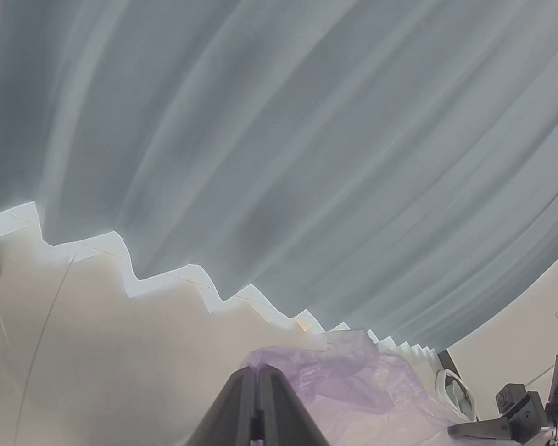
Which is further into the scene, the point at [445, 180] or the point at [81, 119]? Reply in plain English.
Farther: the point at [445, 180]
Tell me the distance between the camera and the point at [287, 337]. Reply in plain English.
Roughly 65.8 centimeters.
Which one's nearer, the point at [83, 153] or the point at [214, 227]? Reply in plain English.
The point at [83, 153] is the nearer one.
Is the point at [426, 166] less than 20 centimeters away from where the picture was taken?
No.
